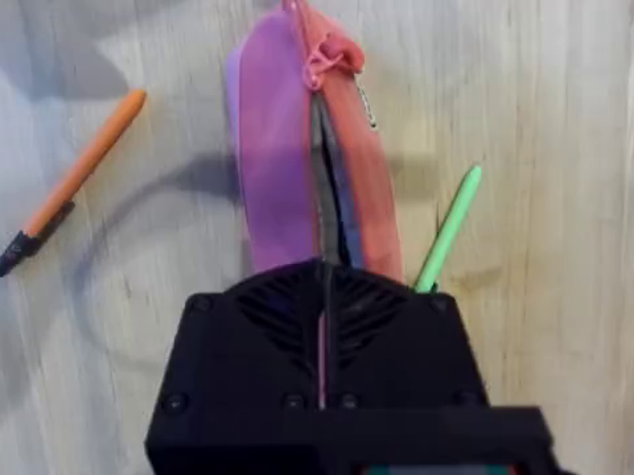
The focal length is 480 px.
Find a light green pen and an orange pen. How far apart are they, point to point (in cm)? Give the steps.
Light green pen: pixel (468, 186), depth ≈ 32.4 cm
Orange pen: pixel (40, 226), depth ≈ 29.6 cm
Difference in the image plane ≈ 27.2 cm
Depth difference = 32.4 - 29.6 = 2.8 cm
Total distance = √(difference in the image plane² + depth difference²) = √(27.2² + 2.8²) = 27.3 cm
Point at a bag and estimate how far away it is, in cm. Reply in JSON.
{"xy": [313, 169], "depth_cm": 22.6}
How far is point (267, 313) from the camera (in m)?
0.168
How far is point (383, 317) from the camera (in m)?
0.162
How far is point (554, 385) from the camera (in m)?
0.366
